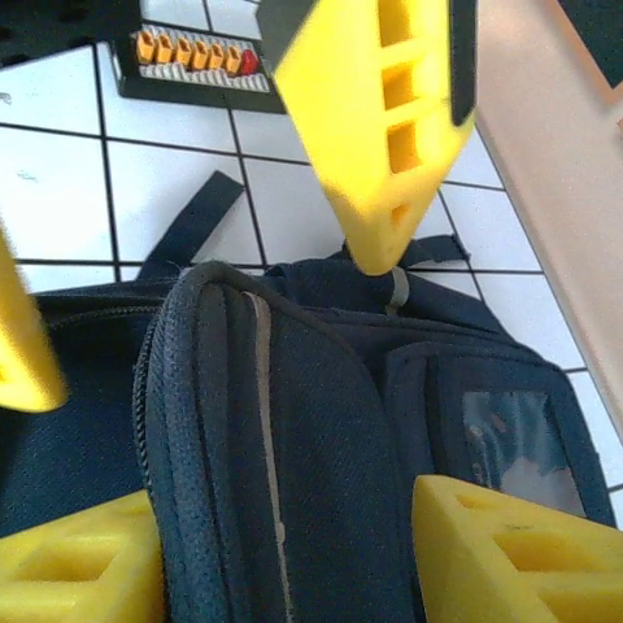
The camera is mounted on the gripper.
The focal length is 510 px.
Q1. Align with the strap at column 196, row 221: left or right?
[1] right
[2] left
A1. [2] left

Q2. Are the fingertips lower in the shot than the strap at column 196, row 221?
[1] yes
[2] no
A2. [1] yes

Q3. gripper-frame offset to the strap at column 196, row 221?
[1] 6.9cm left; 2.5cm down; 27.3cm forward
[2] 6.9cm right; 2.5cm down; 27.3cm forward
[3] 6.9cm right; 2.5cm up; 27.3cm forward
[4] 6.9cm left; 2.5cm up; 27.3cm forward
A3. [1] 6.9cm left; 2.5cm down; 27.3cm forward

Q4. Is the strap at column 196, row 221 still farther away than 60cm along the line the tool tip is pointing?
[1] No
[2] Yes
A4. [1] No

